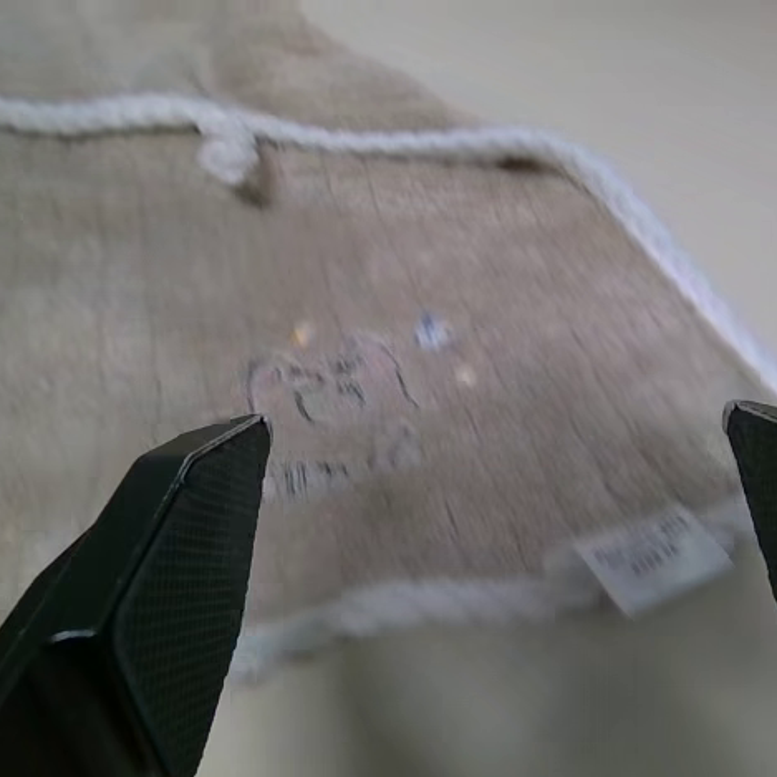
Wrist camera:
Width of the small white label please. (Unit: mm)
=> 17 mm
